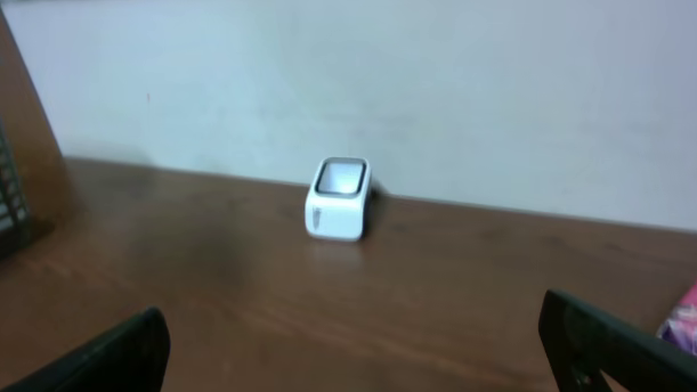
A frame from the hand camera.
The estimated depth of the spot at (576,156) from the camera is 0.56 m.
Of the spot at (88,294) and the spot at (50,55), the more remote from the camera is the spot at (50,55).
For the spot at (475,38) versus the spot at (600,383), the deeper object is the spot at (475,38).
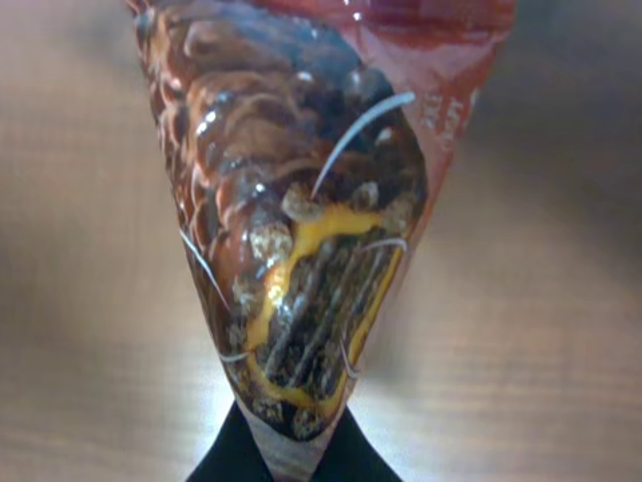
The estimated depth of the spot at (500,55) from the camera is 0.19 m.
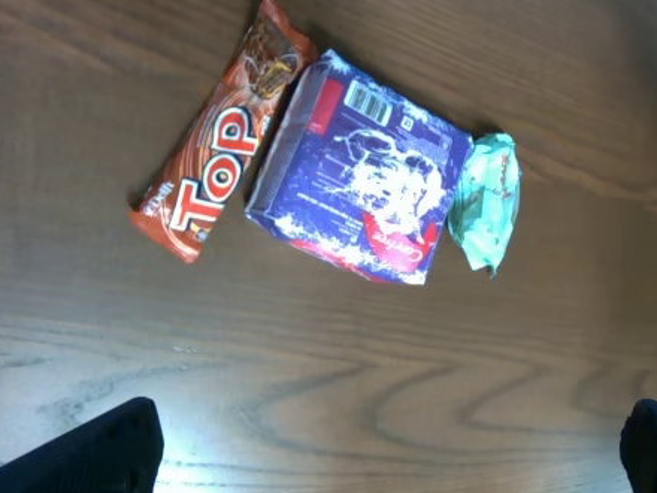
The estimated depth of the spot at (175,410) from the camera is 0.34 m.
